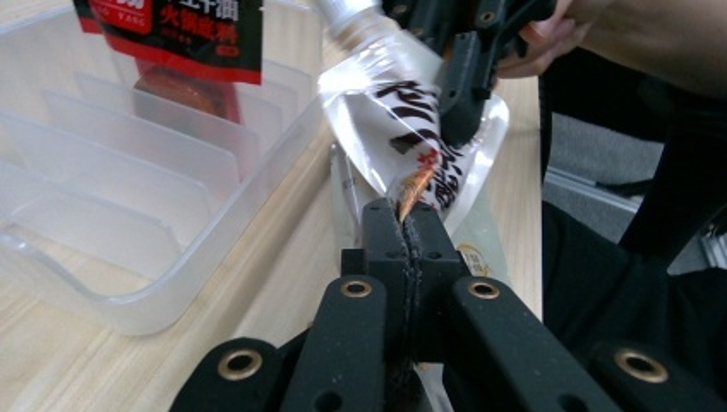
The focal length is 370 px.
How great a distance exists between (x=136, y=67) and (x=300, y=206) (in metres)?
0.129

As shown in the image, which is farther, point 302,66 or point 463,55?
point 302,66

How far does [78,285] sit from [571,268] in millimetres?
366

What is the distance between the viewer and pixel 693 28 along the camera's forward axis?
24.7 centimetres

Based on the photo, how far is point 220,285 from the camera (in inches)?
8.40

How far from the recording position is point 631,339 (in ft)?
0.984

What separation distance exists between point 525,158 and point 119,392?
0.339m

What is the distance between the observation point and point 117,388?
171 mm

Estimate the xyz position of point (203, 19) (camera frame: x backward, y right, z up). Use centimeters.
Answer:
(-18.7, -8.1, 9.4)

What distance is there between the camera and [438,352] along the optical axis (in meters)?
0.082

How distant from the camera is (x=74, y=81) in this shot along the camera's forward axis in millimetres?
230

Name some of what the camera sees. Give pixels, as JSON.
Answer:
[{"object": "white screw cap", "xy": [350, 14]}]

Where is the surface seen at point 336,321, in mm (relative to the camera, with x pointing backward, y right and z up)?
(-62, -4, -19)

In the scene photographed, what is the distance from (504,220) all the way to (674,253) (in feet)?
1.006

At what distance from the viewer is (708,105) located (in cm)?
32.1

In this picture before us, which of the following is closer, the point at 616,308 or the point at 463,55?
the point at 463,55

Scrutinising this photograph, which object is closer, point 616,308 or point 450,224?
point 450,224

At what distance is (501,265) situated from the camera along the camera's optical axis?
25.0 centimetres
